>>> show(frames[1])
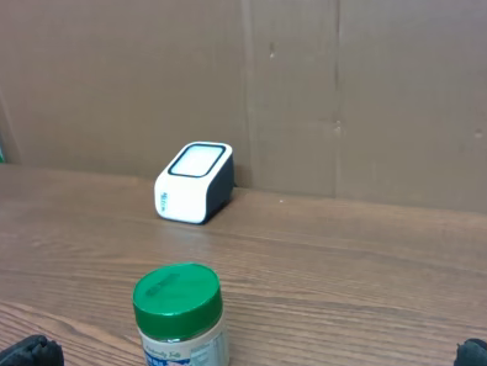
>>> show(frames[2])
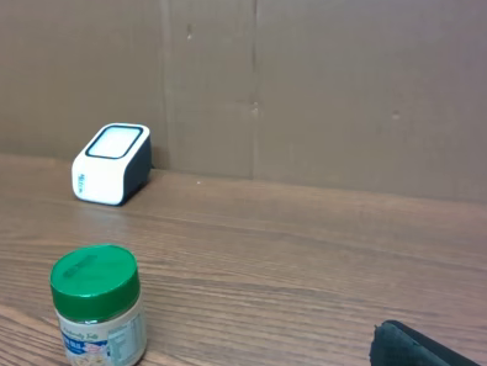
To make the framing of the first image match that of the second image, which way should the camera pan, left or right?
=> right
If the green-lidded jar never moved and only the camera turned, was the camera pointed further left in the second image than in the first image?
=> no
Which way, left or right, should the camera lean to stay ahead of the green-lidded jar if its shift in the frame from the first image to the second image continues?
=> left
